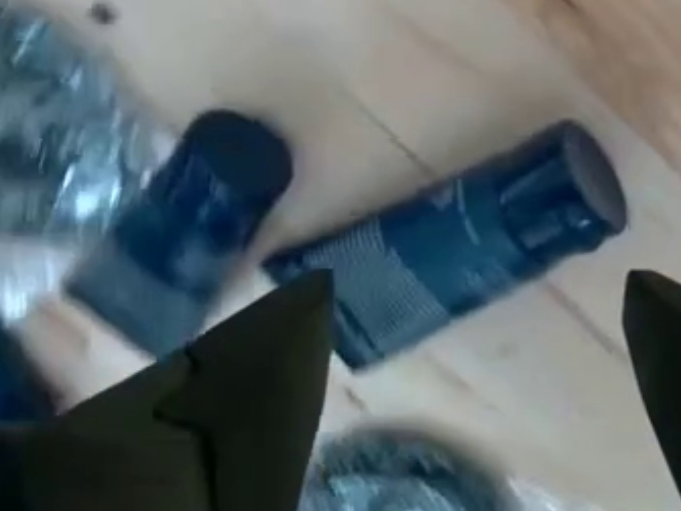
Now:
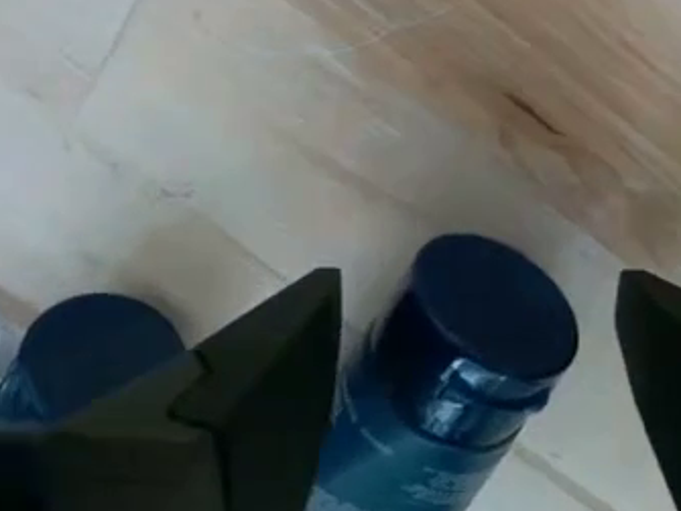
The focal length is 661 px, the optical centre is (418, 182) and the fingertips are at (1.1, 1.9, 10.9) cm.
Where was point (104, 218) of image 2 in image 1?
[244, 57]
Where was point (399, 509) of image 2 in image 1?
[447, 289]
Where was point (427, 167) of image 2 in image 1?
[486, 36]
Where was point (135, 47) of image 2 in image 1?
out of view
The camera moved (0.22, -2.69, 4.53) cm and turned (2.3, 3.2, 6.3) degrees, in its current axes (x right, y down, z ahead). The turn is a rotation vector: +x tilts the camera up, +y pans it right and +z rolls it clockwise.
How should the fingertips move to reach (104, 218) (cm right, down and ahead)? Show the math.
Same point in image 1: (244, 57)
Lens distortion: small
Corrected for the turn = (244, 57) rotated by (-2.3, -3.2, -6.3) degrees = (194, 104)
Parallax in y = 104 - 218 = -114 px
Pixels from centre = 104 - 182 = -78 px
Depth = (focal length × move down - pixels from centre × move ahead) / parallax = (661 × (-2.69) - (-78) × 4.53) / (-114) = (-1778.09 - (-353.34)) / (-114) = -1424.75 / (-114) = 12.5 cm
Right of the camera = (x - centre x) × depth / focal length = (104 - 418) × 12.5 / 661 = -5.9 cm
Down from the camera = (y - centre y) × depth / focal length = (218 - 182) × 12.5 / 661 = 0.7 cm
From the fingertips = (right, down, depth) - fingertips = (-5.9, 0.7, 12.5) - (1.1, 1.9, 10.9) = (-7.0, -1.2, 1.6) cm
Between the fingers? no
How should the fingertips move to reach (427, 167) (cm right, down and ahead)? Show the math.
Same point in image 1: (486, 36)
Lens distortion: small
Corrected for the turn = (486, 36) rotated by (-2.3, -3.2, -6.3) degrees = (434, 60)
Parallax in y = 60 - 167 = -107 px
Pixels from centre = 60 - 182 = -122 px
Depth = (focal length × move down - pixels from centre × move ahead) / parallax = (661 × (-2.69) - (-122) × 4.53) / (-107) = (-1778.09 - (-552.66)) / (-107) = -1225.43 / (-107) = 11.5 cm
Right of the camera = (x - centre x) × depth / focal length = (427 - 418) × 11.5 / 661 = 0.2 cm
Down from the camera = (y - centre y) × depth / focal length = (167 - 182) × 11.5 / 661 = -0.3 cm
From the fingertips = (right, down, depth) - fingertips = (0.2, -0.3, 11.5) - (1.1, 1.9, 10.9) = (-0.9, -2.2, 0.6) cm
Between the fingers? maybe
